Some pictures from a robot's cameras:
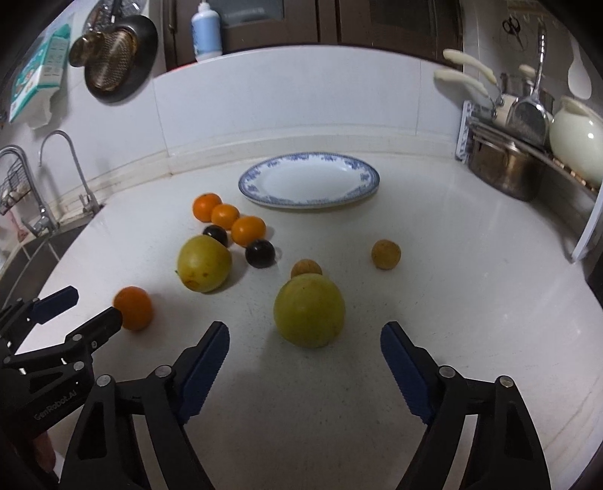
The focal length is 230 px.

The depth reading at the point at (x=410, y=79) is 13.9 inches.
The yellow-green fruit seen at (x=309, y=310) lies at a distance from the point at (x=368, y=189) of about 8.7 inches.
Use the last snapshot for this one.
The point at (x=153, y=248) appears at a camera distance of 9.9 inches.
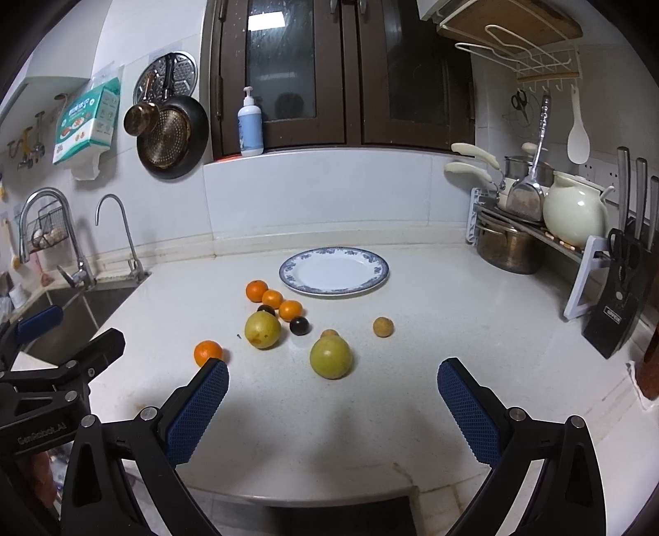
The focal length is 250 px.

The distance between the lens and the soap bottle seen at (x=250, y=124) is 19.4 inches.
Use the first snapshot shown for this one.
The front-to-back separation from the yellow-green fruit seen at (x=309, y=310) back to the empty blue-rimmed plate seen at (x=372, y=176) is 7.9 inches.
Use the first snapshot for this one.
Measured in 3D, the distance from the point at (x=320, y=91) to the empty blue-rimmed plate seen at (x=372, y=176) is 9.0 inches.
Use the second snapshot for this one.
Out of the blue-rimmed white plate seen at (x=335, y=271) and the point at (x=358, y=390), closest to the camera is the point at (x=358, y=390).
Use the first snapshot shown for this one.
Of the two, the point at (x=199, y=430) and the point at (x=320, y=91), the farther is the point at (x=320, y=91).
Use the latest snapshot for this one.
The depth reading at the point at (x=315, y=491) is 6.3 inches.
